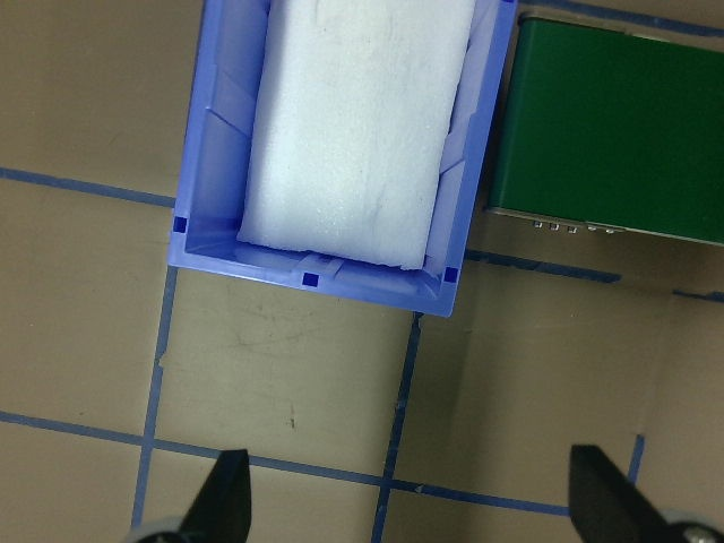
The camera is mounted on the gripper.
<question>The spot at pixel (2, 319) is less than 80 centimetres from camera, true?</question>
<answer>Yes.</answer>
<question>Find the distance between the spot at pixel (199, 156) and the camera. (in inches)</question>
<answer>I'd estimate 14.1 inches.</answer>
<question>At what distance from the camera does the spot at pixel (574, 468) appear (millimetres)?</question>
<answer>I'd estimate 142 millimetres.</answer>
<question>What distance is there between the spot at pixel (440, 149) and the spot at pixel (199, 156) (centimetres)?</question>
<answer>approx 20.7 centimetres</answer>
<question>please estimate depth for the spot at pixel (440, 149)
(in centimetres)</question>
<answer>The camera is 45.9 centimetres from the spot at pixel (440, 149).</answer>
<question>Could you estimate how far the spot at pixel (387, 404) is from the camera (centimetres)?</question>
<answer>About 51.5 centimetres.</answer>
